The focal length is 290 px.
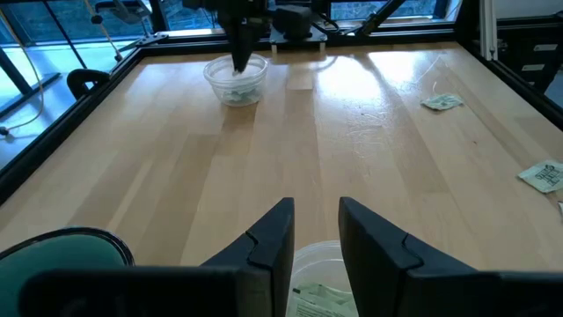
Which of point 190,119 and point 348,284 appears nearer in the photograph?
point 348,284

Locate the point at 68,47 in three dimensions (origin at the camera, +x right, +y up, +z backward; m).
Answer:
(-2.165, 1.139, -2.823)

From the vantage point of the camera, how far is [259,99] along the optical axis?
1.577 ft

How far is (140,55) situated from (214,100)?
28.5cm

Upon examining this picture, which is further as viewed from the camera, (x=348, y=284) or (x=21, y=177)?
(x=21, y=177)

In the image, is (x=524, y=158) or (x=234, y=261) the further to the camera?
(x=524, y=158)

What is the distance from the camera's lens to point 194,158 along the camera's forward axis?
377mm

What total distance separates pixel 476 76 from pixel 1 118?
2.794 meters

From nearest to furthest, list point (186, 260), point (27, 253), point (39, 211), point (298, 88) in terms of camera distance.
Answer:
point (27, 253), point (186, 260), point (39, 211), point (298, 88)

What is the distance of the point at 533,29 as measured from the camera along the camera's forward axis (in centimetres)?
57.8

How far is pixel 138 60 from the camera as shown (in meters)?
0.629

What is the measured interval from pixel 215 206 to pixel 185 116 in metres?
0.209

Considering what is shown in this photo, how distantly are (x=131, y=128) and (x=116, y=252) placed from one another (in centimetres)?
32.2

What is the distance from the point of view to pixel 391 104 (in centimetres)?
44.6

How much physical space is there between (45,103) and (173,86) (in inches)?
89.83

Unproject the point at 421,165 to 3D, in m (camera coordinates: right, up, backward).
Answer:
(0.166, -0.004, -0.341)

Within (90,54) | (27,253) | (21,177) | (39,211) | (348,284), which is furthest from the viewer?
(90,54)

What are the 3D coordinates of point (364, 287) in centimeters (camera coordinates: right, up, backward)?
(2.2, -3.4, -7.7)

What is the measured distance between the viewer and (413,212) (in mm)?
290

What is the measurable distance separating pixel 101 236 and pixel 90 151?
278mm

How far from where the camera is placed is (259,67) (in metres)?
0.480

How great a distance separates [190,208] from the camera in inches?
12.25

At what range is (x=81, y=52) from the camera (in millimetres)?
2660
